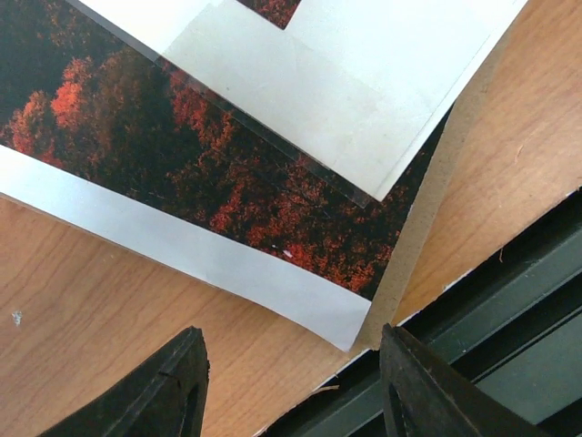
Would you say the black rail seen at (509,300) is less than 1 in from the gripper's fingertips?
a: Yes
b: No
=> b
